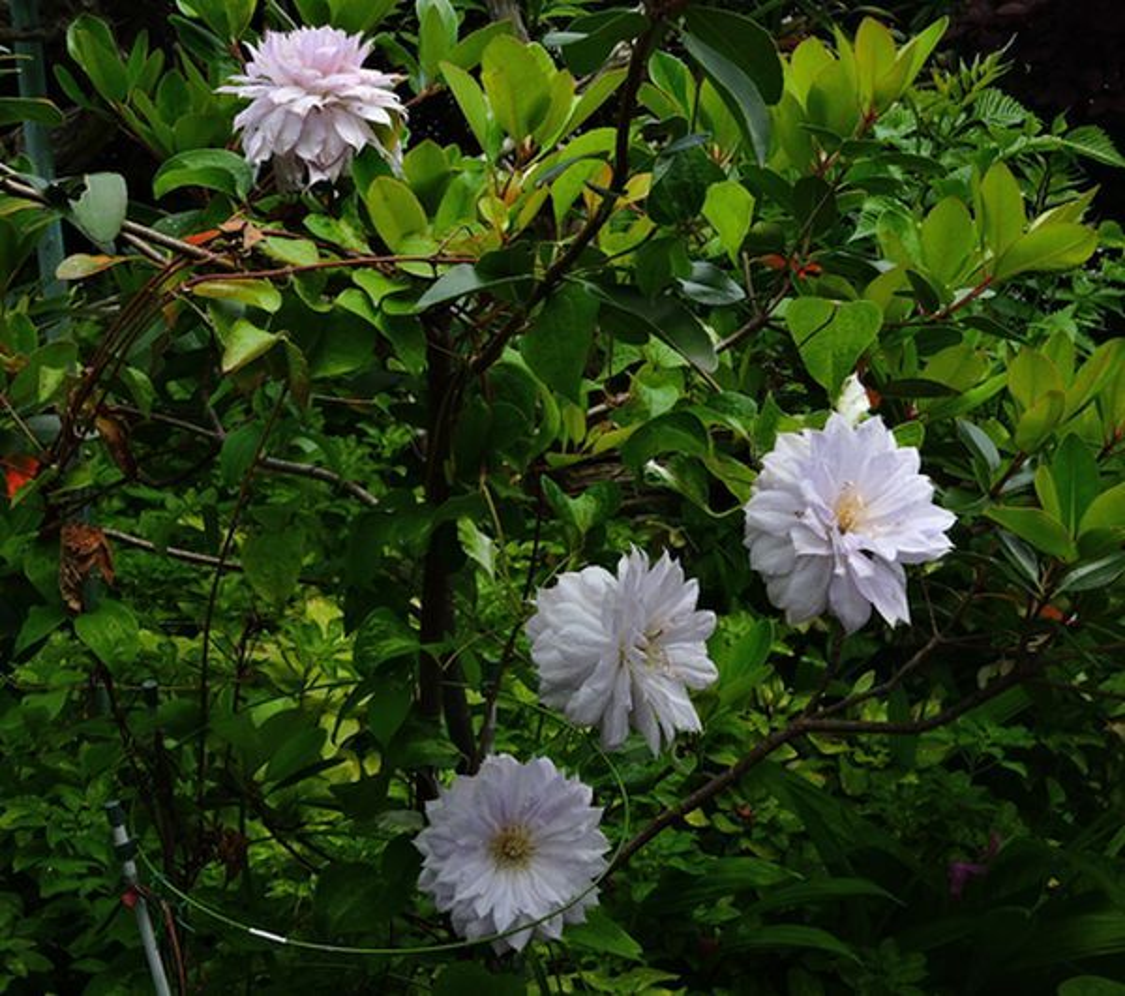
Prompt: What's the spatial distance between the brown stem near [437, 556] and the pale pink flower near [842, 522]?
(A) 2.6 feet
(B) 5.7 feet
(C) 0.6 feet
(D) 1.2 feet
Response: D

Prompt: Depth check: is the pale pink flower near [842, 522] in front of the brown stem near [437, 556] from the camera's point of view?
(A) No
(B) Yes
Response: B

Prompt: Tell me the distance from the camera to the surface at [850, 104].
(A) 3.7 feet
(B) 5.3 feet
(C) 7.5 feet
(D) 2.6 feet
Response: B

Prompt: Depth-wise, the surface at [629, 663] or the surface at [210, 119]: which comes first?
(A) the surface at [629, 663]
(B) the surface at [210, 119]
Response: A

